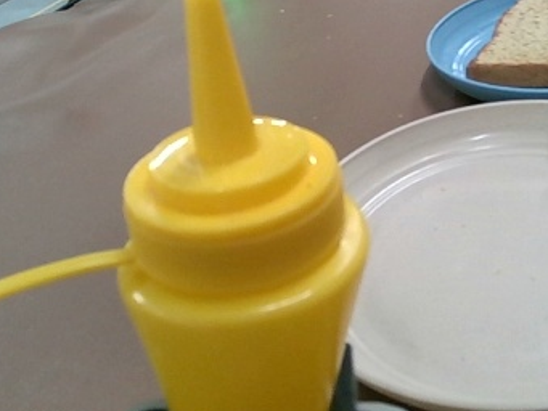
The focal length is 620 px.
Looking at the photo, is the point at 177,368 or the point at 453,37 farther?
the point at 453,37

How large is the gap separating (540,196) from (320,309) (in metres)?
0.240

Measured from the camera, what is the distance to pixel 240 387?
0.332 ft

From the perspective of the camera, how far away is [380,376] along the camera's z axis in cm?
23.0

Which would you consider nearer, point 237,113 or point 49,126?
point 237,113

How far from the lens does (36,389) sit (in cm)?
30.9

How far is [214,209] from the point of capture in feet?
0.297

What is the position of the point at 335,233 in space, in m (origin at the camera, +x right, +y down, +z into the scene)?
(0.010, 0.004, 0.096)

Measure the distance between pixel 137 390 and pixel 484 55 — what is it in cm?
29.4

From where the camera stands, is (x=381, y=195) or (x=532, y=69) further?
(x=532, y=69)

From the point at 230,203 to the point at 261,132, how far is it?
1.4 centimetres

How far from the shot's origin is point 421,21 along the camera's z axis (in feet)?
1.758

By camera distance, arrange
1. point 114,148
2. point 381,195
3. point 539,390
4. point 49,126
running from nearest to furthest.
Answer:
point 539,390 < point 381,195 < point 114,148 < point 49,126

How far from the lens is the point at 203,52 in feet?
0.287

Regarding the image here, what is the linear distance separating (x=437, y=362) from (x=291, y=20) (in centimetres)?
47.1

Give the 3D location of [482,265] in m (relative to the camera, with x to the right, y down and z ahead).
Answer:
(0.095, 0.027, 0.277)

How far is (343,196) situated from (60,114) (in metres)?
0.550

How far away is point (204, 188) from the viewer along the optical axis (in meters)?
0.090

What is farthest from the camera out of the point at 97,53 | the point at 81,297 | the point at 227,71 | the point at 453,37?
the point at 97,53

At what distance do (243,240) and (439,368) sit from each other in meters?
0.175

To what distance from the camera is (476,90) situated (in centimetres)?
37.0

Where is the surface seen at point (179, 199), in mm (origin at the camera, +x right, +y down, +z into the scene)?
(-13, -1, 91)

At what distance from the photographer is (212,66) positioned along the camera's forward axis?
0.088 m
